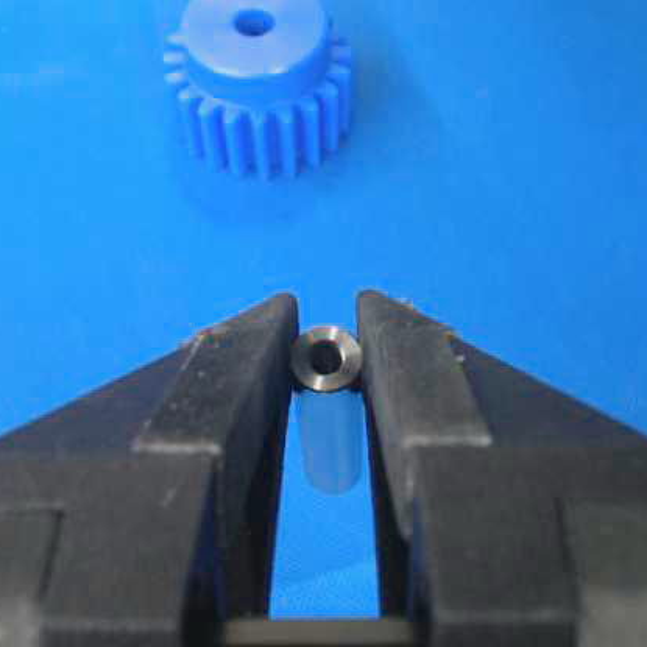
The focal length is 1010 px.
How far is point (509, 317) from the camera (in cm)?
31.8
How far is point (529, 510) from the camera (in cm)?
7.8
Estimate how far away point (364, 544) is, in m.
0.282
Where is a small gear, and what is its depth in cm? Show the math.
Pixel: (253, 74)
Opposite edges: (166, 75), (351, 75)
Size in the image = 351 − 166 = 185 px
Real size ≈ 6.1 cm
Distance = focal length × real size ÷ size in the image = 1010 × 6.1 ÷ 185 = 33.3 cm
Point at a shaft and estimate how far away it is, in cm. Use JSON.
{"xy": [325, 360], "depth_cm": 15.5}
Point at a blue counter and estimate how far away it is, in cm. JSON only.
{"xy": [588, 133], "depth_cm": 35.8}
